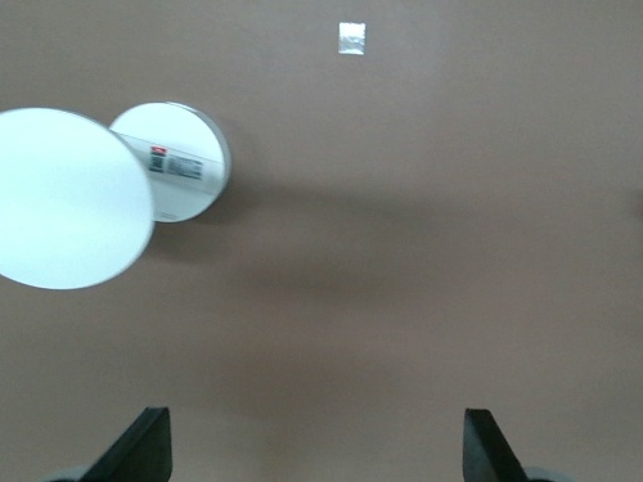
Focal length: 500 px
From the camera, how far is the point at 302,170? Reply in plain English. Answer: Close to 20.8 inches.
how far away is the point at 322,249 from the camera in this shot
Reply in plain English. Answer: 21.7 inches from the camera.
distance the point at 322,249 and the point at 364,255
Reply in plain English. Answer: Close to 1.9 inches.
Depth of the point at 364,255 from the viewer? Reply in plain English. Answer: 21.8 inches or so.
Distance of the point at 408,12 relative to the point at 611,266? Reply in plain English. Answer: Approximately 14.4 inches.
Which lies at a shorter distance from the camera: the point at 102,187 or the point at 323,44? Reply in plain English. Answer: The point at 102,187, I think.
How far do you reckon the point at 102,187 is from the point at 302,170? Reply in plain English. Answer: roughly 9.7 inches
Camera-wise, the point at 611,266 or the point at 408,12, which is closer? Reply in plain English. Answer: The point at 408,12 is nearer the lens.
